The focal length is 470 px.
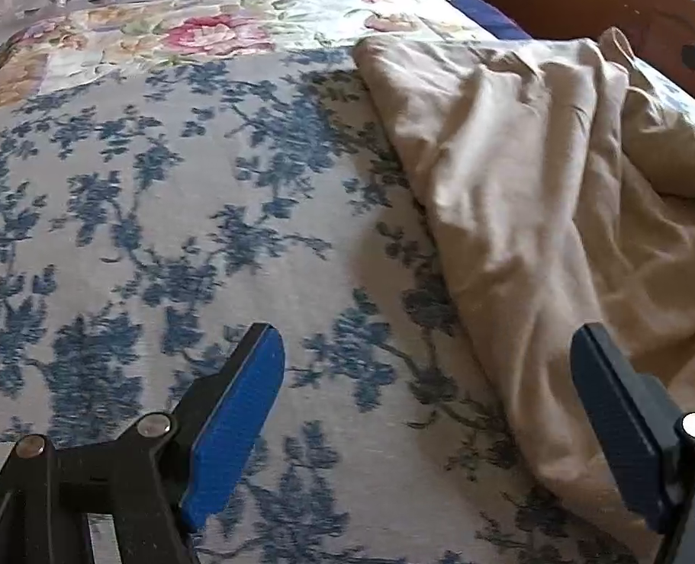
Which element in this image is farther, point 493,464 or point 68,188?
point 68,188

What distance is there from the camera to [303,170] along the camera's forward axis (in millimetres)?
249

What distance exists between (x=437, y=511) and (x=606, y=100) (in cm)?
25.7

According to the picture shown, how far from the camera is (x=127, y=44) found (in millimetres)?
940

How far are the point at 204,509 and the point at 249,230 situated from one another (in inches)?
6.27

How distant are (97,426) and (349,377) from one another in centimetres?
10.0

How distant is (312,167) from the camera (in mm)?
251

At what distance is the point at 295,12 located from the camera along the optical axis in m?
1.089

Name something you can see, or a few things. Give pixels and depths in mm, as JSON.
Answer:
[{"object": "beige garment", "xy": [591, 198], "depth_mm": 214}]

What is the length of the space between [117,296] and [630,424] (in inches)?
7.55

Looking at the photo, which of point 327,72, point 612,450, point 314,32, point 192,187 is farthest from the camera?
point 314,32

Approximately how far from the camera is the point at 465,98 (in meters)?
0.260

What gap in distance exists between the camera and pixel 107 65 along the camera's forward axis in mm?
865

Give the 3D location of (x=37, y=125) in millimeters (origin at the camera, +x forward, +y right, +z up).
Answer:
(271, -229, 99)

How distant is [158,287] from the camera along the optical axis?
195 millimetres

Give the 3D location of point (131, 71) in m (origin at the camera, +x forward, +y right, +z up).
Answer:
(0.851, -0.476, 0.418)

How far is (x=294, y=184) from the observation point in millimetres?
242

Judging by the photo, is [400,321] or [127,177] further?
[127,177]
